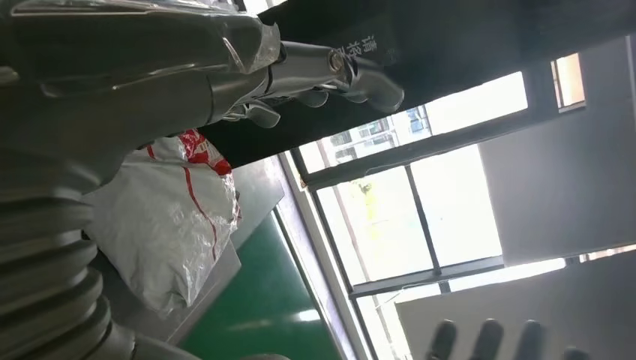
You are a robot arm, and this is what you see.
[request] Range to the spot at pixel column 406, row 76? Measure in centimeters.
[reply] About 28.5 centimeters
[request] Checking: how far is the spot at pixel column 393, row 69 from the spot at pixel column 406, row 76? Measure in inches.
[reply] About 0.5 inches
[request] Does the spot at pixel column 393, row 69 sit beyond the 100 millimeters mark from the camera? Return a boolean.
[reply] True
